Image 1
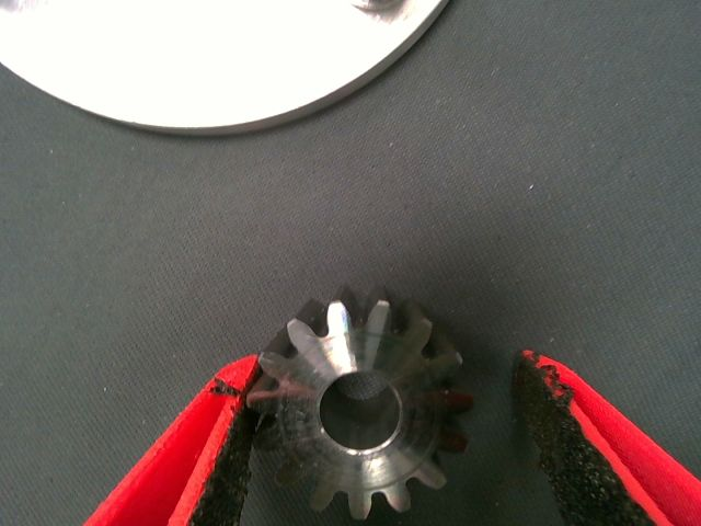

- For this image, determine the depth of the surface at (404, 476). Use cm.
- 7.8 cm
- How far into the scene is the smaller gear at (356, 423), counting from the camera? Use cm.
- 8.4 cm
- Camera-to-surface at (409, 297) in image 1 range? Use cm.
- 10.0 cm
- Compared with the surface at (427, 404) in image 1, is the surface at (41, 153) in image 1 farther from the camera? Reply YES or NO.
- YES
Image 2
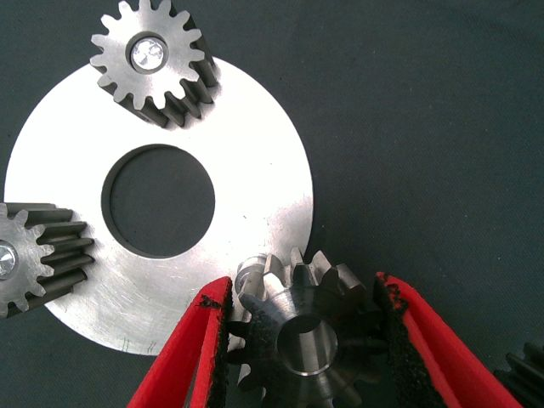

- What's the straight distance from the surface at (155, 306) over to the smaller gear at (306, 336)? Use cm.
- 8.7 cm
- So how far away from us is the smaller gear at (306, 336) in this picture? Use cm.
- 8.5 cm
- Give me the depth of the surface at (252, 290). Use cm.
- 8.6 cm
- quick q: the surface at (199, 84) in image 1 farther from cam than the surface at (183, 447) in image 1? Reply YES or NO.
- YES
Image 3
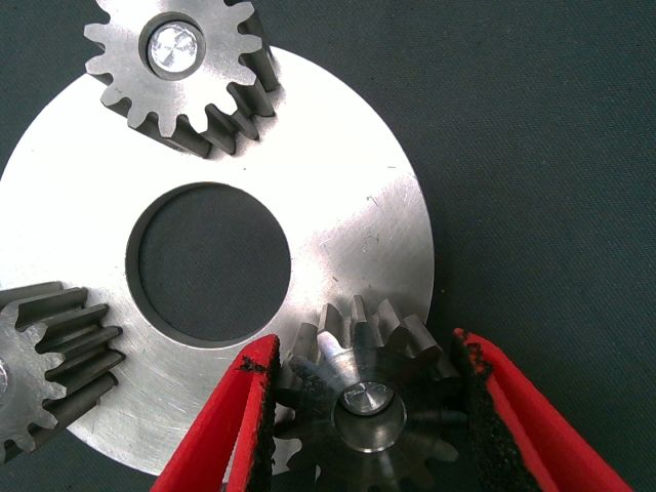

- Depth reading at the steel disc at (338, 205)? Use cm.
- 11.9 cm
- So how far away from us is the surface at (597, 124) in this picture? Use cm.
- 12.6 cm
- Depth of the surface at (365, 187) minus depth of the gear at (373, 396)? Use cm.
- 2.9 cm
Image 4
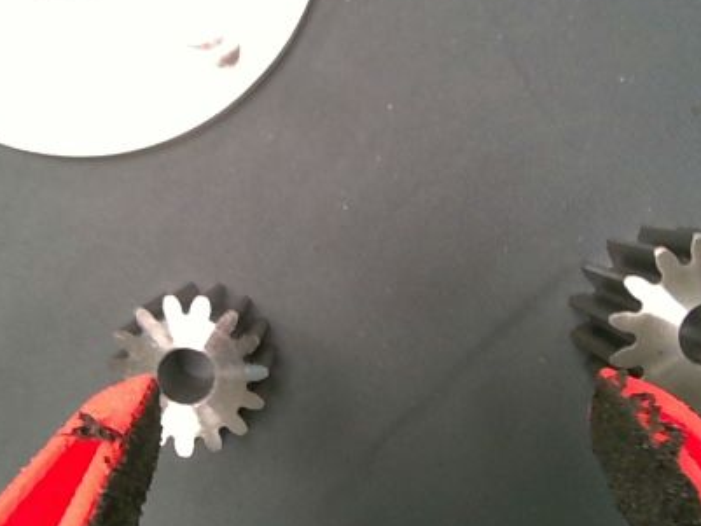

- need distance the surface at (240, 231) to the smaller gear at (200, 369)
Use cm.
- 4.1 cm
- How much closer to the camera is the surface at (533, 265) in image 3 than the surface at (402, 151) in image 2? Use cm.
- 2.7 cm
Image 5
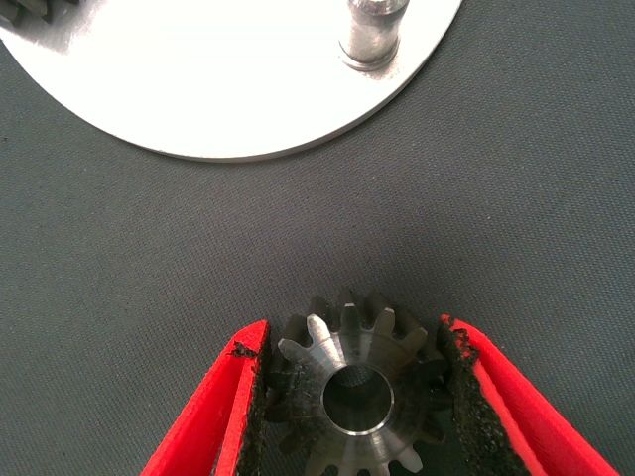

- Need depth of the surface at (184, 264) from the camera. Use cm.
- 10.9 cm
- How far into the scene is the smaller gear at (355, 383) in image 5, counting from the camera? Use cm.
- 8.9 cm
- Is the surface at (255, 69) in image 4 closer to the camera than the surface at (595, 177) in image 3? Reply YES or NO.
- NO
